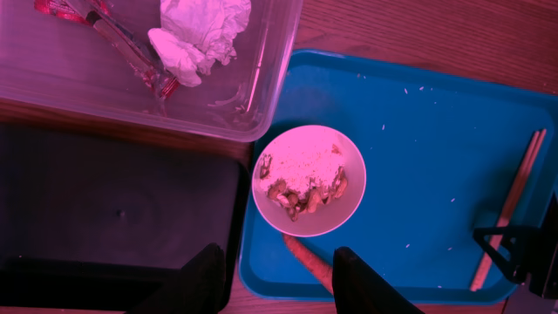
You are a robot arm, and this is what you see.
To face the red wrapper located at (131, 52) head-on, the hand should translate twelve centimetres left and five centimetres up.
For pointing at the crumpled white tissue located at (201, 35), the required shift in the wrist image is up.
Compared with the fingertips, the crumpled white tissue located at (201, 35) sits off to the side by seven centimetres left.
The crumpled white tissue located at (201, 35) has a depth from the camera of twenty-five centimetres.
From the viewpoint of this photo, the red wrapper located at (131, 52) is twenty-two centimetres away.
